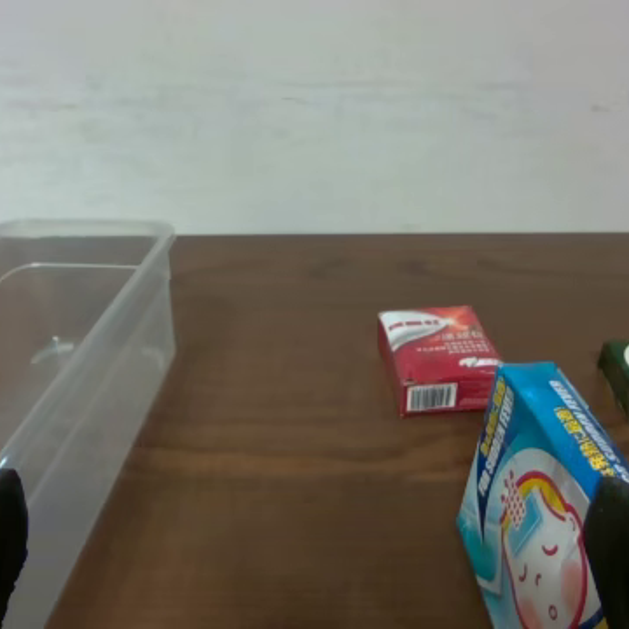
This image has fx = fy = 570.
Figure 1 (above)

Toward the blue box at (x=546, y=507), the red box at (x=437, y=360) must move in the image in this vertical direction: down.
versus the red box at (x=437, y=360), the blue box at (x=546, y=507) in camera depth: closer
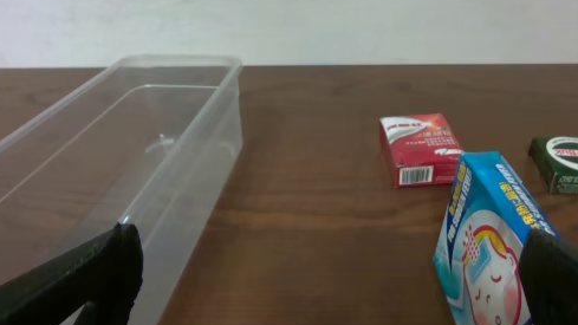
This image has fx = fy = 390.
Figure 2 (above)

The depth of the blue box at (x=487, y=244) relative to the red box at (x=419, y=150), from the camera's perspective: closer.
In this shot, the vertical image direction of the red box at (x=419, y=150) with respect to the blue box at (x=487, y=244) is up.
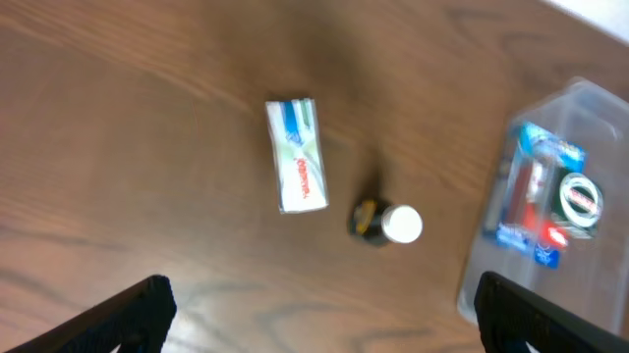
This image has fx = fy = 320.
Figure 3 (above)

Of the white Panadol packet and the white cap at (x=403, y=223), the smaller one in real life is the white cap.
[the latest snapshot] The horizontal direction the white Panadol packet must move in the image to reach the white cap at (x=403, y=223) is right.
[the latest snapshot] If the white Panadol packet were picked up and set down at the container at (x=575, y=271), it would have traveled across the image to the right.
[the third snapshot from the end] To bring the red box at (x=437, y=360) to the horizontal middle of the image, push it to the left.
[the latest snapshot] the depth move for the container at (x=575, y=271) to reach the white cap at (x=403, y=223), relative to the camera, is closer
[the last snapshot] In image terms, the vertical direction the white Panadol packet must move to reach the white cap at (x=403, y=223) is down.
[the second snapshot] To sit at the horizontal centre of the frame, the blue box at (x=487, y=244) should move left.
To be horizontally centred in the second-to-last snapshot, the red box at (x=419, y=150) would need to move left.
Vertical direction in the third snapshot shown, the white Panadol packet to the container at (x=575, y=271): down.
